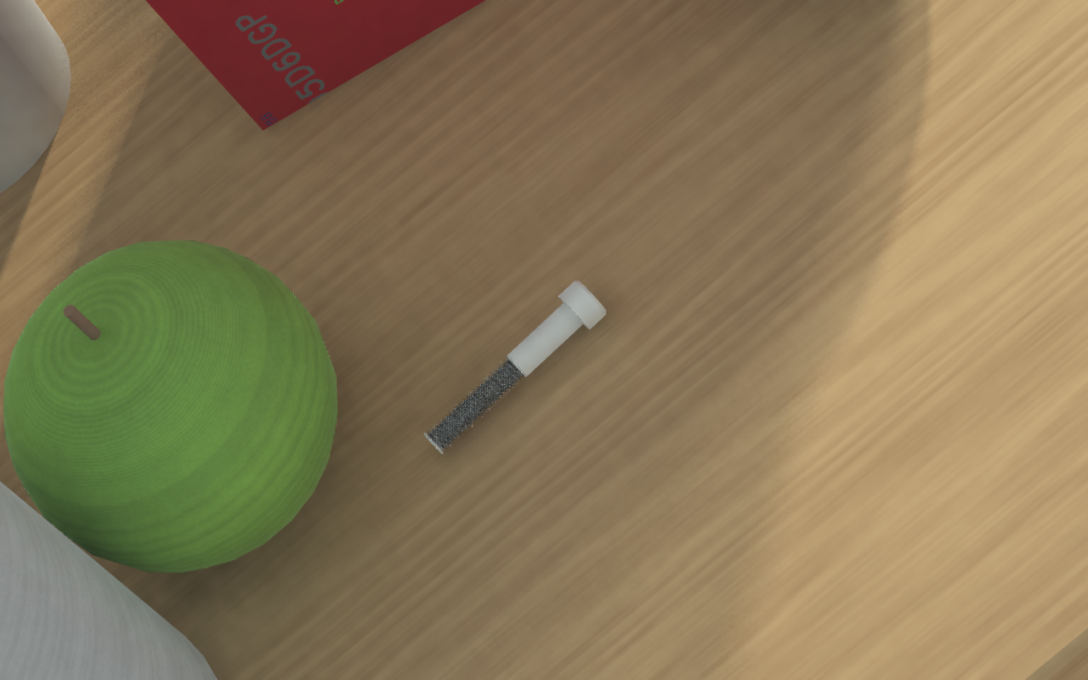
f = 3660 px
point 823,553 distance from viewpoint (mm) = 695
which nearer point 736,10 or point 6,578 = point 6,578
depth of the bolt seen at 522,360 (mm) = 736
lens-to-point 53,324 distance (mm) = 719
